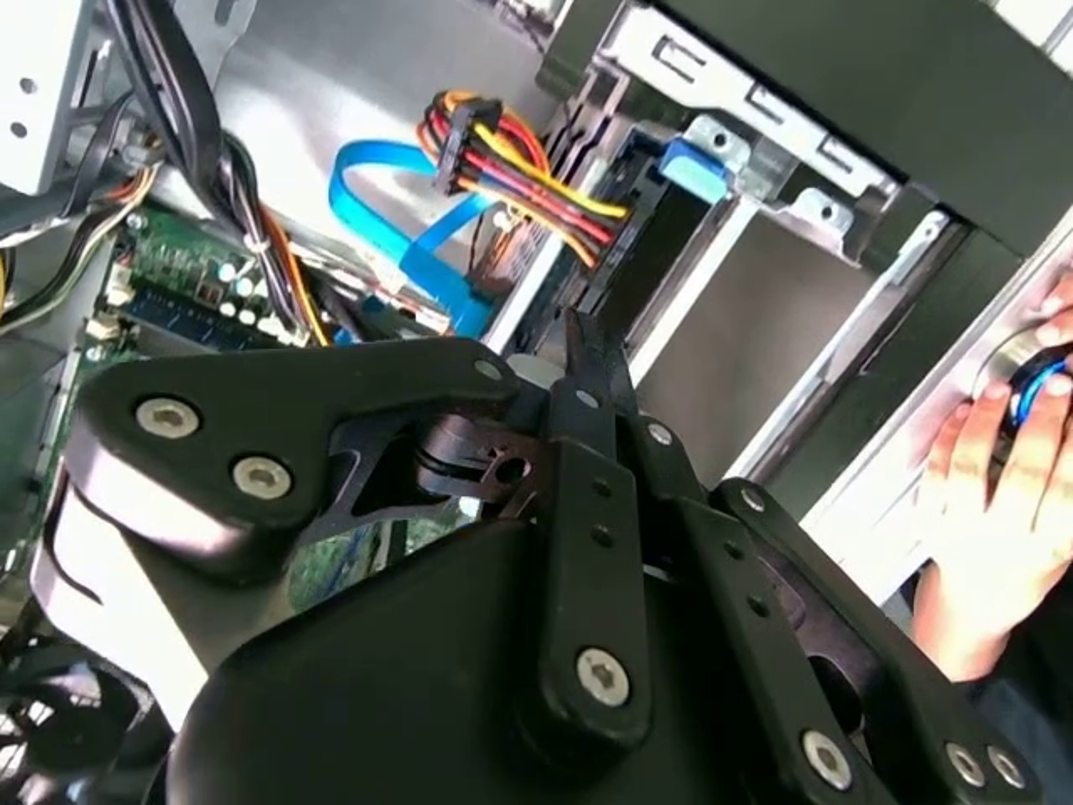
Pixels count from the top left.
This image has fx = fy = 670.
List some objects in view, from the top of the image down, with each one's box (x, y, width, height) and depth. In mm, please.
black cable: [127, 0, 96, 191], 186 mm
black cable: [106, 0, 135, 236], 185 mm
multicolored wire bundle: [417, 91, 212, 177], 166 mm
black cable: [59, 92, 75, 126], 224 mm
black cable: [221, 136, 82, 193], 236 mm
blue flat cable: [659, 139, 70, 66], 162 mm
blue flat cable: [329, 141, 164, 196], 185 mm
green circuit board: [119, 208, 132, 97], 301 mm
black cable: [0, 210, 116, 114], 298 mm
black cable: [305, 272, 71, 70], 267 mm
blue flat cable: [1014, 359, 51, 69], 364 mm
black computer fan: [0, 644, 166, 161], 312 mm

